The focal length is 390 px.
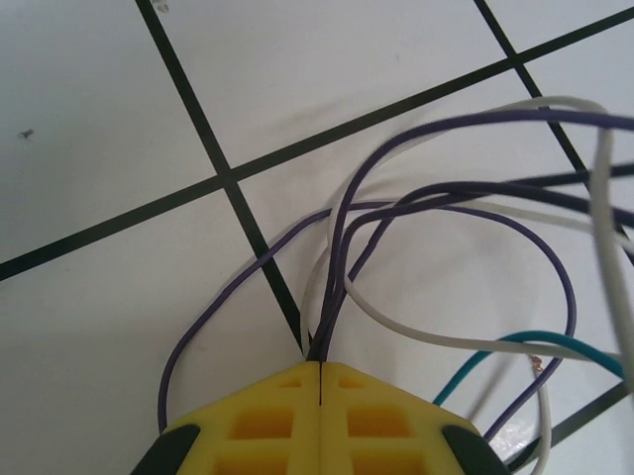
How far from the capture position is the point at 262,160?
107 millimetres

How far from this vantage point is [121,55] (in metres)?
0.11

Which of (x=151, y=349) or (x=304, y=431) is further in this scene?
(x=151, y=349)

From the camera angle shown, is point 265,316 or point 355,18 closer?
point 265,316

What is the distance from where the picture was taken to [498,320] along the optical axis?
10.7cm

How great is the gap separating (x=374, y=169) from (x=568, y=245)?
62mm

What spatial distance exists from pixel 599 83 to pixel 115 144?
0.496 feet

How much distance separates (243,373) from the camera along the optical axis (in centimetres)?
9.6

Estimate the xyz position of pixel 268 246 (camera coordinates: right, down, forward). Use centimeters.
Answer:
(-1.2, 0.2, 10.3)

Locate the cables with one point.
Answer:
[446,198]

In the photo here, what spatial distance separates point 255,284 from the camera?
101mm

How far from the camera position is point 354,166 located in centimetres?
11.1

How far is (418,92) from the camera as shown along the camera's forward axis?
0.12 m

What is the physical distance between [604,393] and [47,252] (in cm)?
15.2

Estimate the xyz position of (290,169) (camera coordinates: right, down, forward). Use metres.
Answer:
(-0.007, -0.019, 0.108)

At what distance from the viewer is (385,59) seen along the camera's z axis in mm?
119

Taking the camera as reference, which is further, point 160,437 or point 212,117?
point 212,117

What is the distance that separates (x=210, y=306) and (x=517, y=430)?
86 millimetres
